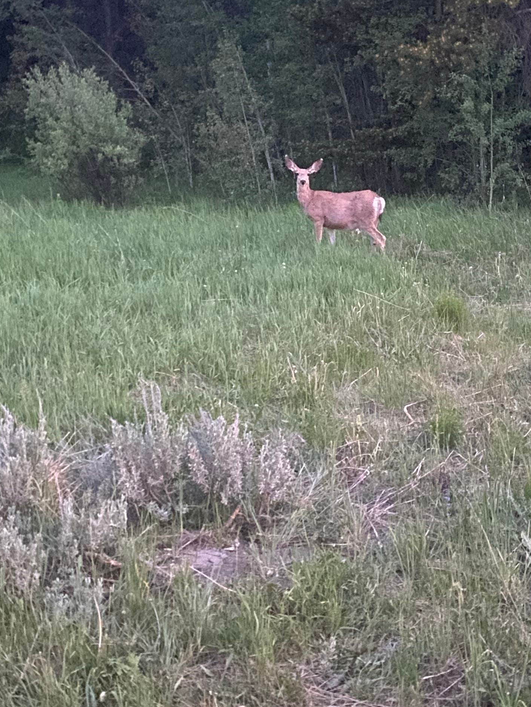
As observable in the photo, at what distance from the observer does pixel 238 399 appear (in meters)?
5.64

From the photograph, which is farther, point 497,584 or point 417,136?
point 417,136

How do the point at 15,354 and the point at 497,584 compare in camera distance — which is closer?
the point at 497,584

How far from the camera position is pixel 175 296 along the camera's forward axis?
8.22 meters

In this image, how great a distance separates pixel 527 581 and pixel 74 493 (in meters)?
1.85

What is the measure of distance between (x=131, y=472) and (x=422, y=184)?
15153 mm

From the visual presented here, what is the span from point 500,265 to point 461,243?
175cm

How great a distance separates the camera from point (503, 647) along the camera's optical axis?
3.21 meters

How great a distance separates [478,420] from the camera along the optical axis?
5340 millimetres

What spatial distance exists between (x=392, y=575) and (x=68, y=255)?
7.15 meters

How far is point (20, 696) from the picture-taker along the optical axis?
120 inches

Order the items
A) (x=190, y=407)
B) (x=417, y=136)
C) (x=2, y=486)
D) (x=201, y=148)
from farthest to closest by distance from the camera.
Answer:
(x=201, y=148)
(x=417, y=136)
(x=190, y=407)
(x=2, y=486)

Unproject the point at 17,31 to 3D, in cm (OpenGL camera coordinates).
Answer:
(-725, 947, -3000)

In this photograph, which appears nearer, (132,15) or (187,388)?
(187,388)

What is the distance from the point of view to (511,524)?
4.03 m

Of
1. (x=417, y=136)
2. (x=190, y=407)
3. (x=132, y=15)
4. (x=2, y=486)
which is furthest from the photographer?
(x=132, y=15)

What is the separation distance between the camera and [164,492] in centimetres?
442

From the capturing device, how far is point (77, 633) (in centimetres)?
327

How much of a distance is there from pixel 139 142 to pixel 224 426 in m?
14.4

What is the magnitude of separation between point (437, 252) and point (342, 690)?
812 cm

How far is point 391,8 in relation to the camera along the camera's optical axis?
1811 cm

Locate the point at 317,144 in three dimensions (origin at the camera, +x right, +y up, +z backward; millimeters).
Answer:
(973, 3926, -18879)

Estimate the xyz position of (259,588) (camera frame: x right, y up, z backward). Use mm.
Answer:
(-13, -785, -3569)
